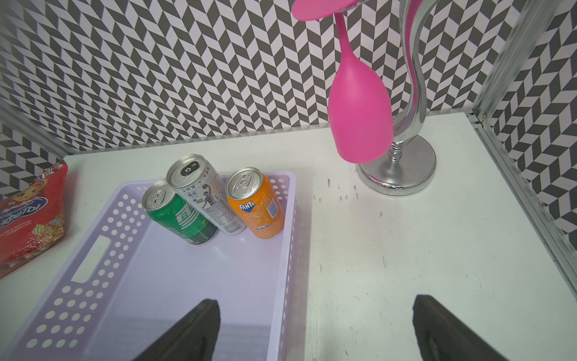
How far forward, along the gripper's axis, is the silver-white can at (193, 177) from the tips of the jaws?
17.9 centimeters.

With respect to the TCP, which is closer, the green can at (167, 208) or the lavender basket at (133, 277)?
The green can.

Q: lateral offset of the chrome stand at (399, 173) from the end effector's fingertips.
Right: 17.1 centimeters.

Is the silver-white can at (193, 177) rightward of where the gripper currently is? (Y/N)
N.

Estimate depth: the chrome stand at (399, 173).
36.8 centimeters.

